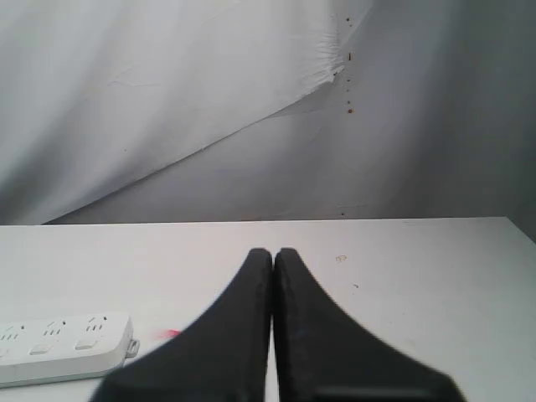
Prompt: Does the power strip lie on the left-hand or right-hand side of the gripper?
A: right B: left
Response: B

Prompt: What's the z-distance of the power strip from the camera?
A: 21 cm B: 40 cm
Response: B

